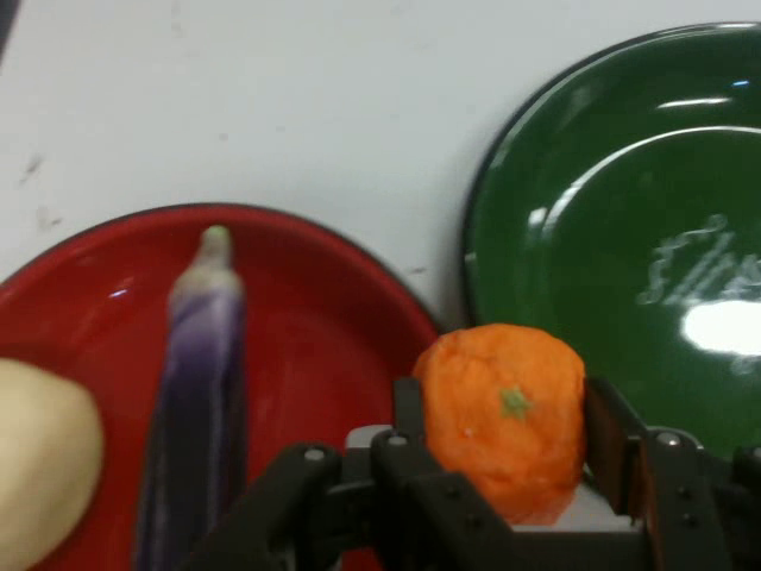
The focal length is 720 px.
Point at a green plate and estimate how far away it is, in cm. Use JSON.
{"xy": [611, 237], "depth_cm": 31.0}
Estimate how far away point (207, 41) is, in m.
0.396
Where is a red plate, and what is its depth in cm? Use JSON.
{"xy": [337, 327], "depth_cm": 30.6}
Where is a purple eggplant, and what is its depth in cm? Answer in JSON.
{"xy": [194, 472], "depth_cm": 26.0}
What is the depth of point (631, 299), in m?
0.298
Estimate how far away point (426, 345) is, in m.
0.273
